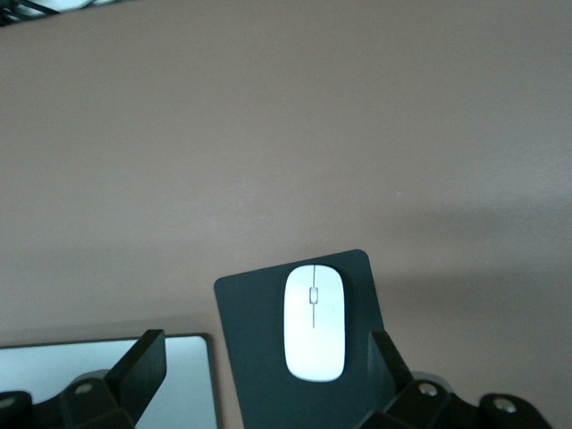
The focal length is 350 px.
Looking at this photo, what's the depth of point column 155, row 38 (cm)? 38.2cm or so.
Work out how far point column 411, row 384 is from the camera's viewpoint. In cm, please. Roughly 10.9cm from the viewpoint.
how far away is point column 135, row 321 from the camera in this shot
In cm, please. 38.4cm or so.
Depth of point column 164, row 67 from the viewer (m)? Roughly 0.380m from the viewpoint.
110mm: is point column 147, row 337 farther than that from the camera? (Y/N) Y
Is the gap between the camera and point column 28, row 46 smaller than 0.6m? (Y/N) Y
